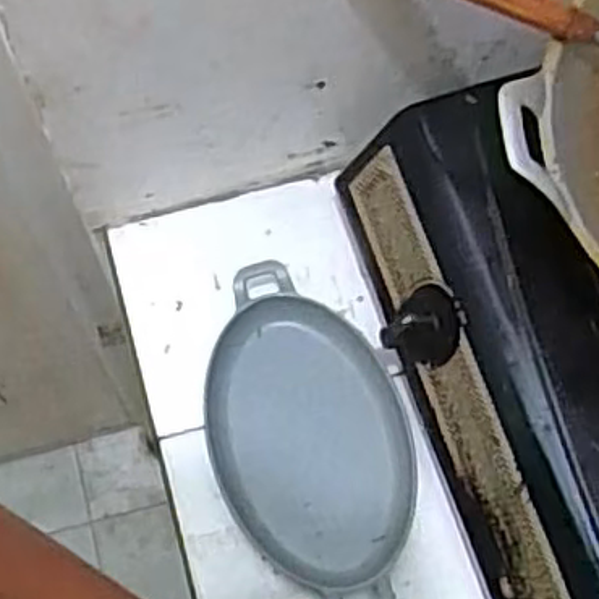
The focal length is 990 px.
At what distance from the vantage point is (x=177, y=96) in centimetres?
64.0

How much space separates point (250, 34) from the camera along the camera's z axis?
608 mm

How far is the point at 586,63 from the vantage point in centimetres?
61.0

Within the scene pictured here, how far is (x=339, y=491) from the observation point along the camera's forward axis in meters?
0.686

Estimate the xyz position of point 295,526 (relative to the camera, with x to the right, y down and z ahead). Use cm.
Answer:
(-0.3, 15.8, 67.8)

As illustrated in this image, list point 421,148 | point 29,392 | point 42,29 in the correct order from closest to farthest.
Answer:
1. point 42,29
2. point 421,148
3. point 29,392

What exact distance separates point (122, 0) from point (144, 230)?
249mm

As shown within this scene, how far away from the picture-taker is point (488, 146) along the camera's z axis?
2.145 feet

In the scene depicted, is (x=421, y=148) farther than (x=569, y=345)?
Yes

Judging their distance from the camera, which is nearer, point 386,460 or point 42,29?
point 42,29

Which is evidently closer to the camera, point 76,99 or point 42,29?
point 42,29

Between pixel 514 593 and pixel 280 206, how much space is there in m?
0.342

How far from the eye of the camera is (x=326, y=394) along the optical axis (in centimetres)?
70.7

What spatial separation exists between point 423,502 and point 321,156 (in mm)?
270

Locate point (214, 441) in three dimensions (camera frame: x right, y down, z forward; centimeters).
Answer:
(-6.1, 10.1, 70.0)

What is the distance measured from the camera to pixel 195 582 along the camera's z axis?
65.9cm

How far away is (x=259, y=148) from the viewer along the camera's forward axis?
2.379ft

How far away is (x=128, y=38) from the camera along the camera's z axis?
1.890 ft

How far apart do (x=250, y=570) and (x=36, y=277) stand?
1.360 feet

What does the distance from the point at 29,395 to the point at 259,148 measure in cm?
64.3

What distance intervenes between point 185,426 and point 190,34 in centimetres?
27.2

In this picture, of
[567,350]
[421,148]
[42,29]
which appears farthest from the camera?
[421,148]

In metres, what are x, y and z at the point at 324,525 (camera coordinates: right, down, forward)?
(0.017, 0.157, 0.679)
